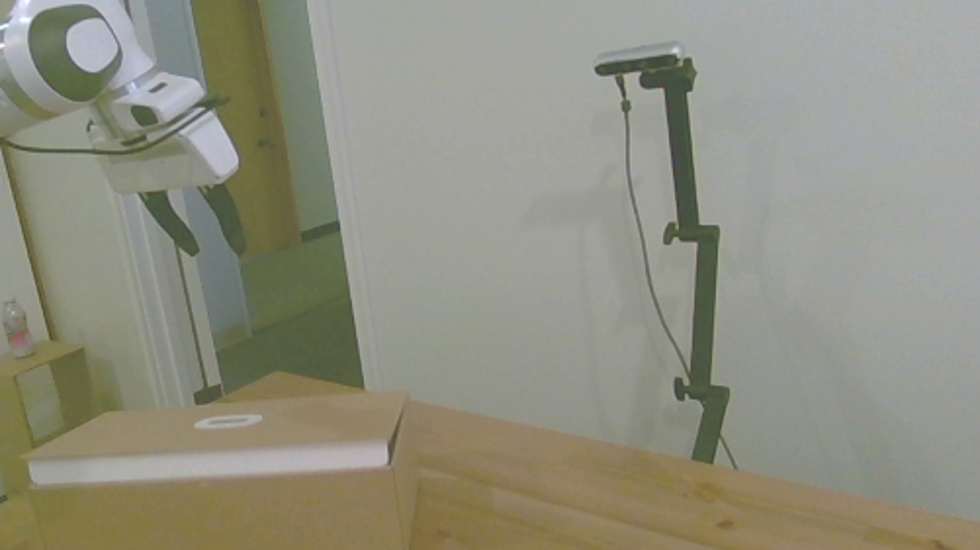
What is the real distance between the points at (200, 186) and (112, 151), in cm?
12.5
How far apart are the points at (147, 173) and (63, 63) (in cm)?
19.6
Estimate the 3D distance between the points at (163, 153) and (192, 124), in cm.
6.9
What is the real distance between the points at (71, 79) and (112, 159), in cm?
20.5
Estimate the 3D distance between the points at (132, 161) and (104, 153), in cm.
4.4
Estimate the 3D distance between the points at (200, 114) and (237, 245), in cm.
16.0
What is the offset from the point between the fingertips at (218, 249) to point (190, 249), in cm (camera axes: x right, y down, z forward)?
-3.7, -0.1, 1.7
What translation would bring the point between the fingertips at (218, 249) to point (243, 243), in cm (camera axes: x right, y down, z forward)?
3.7, -0.5, -3.1
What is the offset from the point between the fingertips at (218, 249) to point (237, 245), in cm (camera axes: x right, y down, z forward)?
3.1, -0.3, -3.9
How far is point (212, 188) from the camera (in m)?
0.834
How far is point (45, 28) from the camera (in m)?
0.675
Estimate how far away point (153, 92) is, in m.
0.783
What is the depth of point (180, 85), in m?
0.790
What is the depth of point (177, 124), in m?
0.776
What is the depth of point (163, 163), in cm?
83.8
